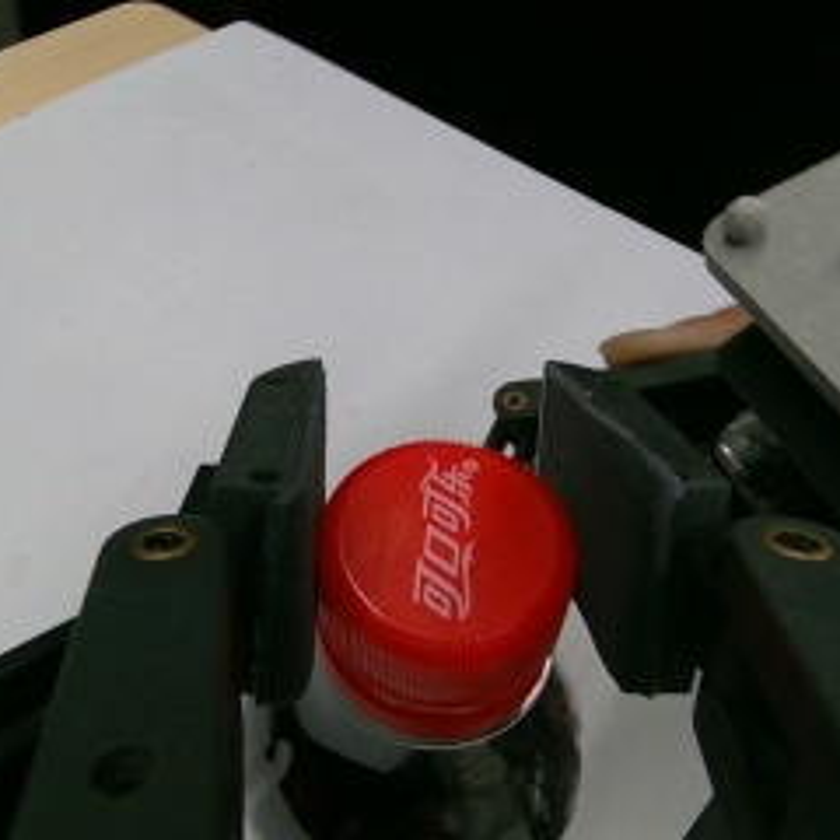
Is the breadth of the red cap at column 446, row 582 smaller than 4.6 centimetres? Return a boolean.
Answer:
true
